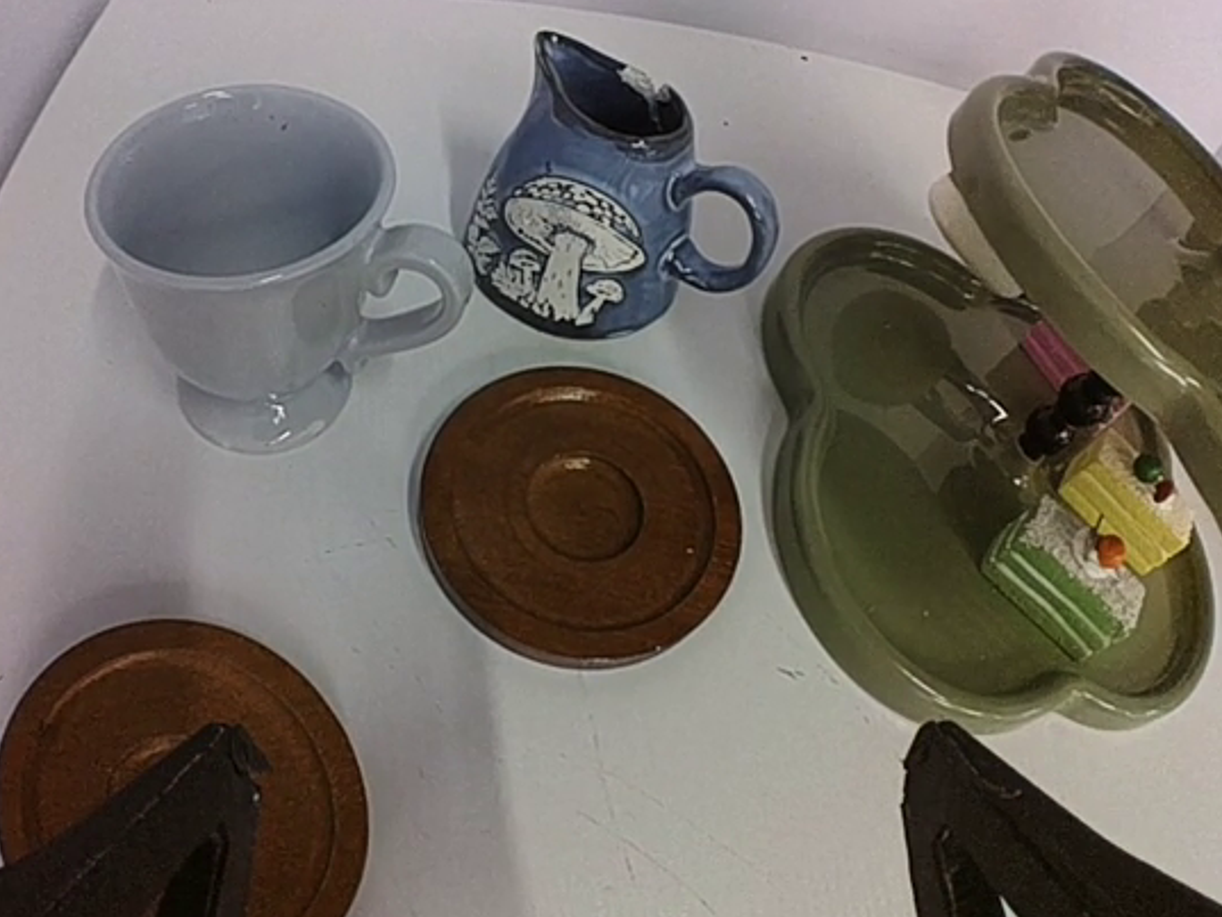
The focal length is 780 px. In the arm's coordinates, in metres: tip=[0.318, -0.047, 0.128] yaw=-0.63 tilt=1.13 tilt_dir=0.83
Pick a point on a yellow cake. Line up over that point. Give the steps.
Yellow cake: pixel (1120, 504)
Spot straight below the gripper: (474, 843)
Gap right in the picture ≈ 0.277 m
Gap up in the picture ≈ 0.125 m
Picture right, in the arm's axes = (cos(yaw), sin(yaw)) = (cos(-0.63), sin(-0.63)) = (0.808, -0.589)
Picture up, in the arm's axes = (-sin(yaw), cos(yaw)) = (0.589, 0.808)
Move = gap right × picture right + gap up × picture up = 0.277 × (0.808, -0.589) + 0.125 × (0.589, 0.808) = (0.297, -0.062) m
Goal = tip + move = (0.318, -0.047) + (0.297, -0.062) = (0.615, -0.109) m
Distance to move = √(0.297² + (-0.062)²) = 0.303 m
Lined up before the move (within 0.02 m)? 0.303 ≥ 0.02, so no
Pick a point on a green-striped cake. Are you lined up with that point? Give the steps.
Green-striped cake: pixel (1045, 567)
Spot straight below the gripper: (474, 843)
Gap right in the picture ≈ 0.207 m
Gap up in the picture ≈ 0.089 m
Picture right, in the arm's axes = (cos(yaw), sin(yaw)) = (cos(-0.63), sin(-0.63)) = (0.808, -0.589)
Picture up, in the arm's axes = (-sin(yaw), cos(yaw)) = (0.589, 0.808)
Move = gap right × picture right + gap up × picture up = 0.207 × (0.808, -0.589) + 0.089 × (0.589, 0.808) = (0.220, -0.050) m
Goal = tip + move = (0.318, -0.047) + (0.220, -0.050) = (0.538, -0.097) m
Distance to move = √(0.220² + (-0.050)²) = 0.226 m
Lined up (within 0.02 m)? 0.226 ≥ 0.02, so no
